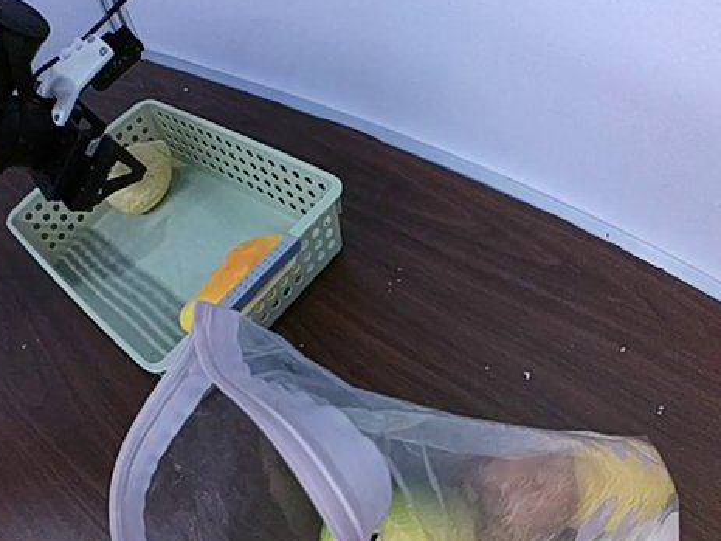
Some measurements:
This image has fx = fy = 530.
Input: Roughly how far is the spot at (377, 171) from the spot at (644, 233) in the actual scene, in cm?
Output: My estimate is 27.5 cm.
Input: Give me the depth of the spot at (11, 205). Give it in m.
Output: The depth is 0.595 m.
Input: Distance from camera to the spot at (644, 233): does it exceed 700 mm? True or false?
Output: false
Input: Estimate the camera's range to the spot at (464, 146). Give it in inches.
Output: 21.3 in.
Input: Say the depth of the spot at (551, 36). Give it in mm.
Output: I'd estimate 385 mm.
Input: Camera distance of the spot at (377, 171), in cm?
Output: The camera is 53.7 cm from the spot at (377, 171).
